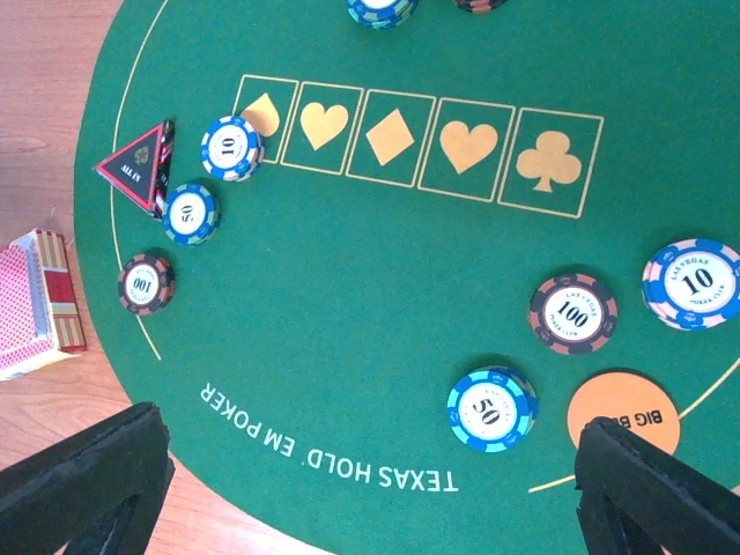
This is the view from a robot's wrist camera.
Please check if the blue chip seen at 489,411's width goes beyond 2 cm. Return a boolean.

True

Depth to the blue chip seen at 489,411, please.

About 225 mm.

